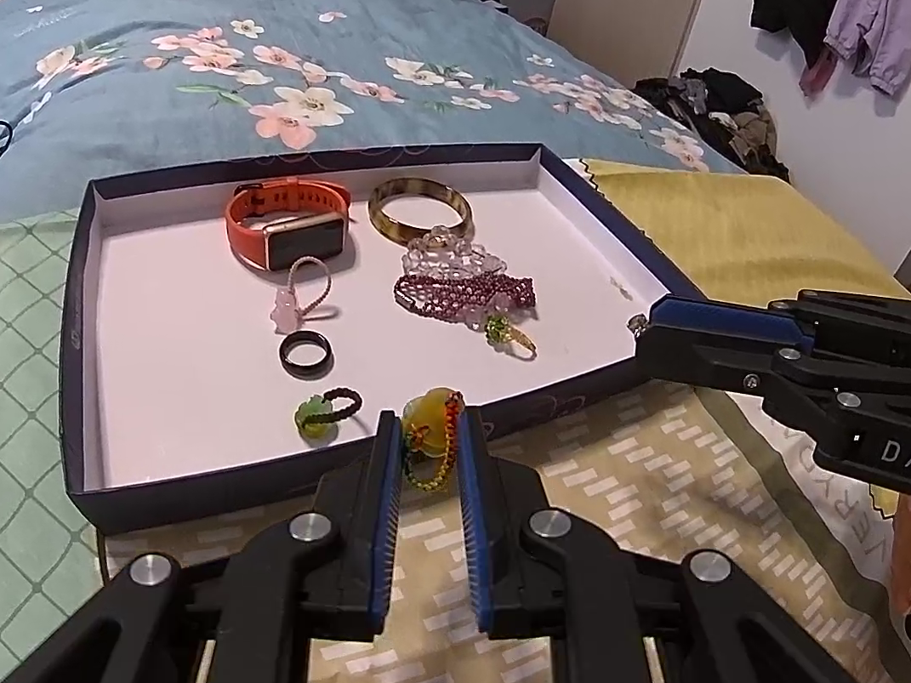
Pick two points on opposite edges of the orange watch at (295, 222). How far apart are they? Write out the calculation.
Real span ≈ 6.1 cm
Edge pixels: (227, 232), (348, 215)
Span in the image = √((348 - 227)² + (232 - 215)²) = 122 px
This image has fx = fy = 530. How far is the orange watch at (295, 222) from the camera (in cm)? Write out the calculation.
Distance from the camera = focal length · real span / span in the image = 530 · 6.1 / 122 = 26.5 cm
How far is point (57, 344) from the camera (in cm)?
19.5
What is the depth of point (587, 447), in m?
0.211
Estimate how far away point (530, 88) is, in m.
0.849
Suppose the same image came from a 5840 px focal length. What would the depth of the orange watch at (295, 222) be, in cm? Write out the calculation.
Distance from the camera = focal length · real span / span in the image = 5840 · 6.1 / 122 = 292.0 cm
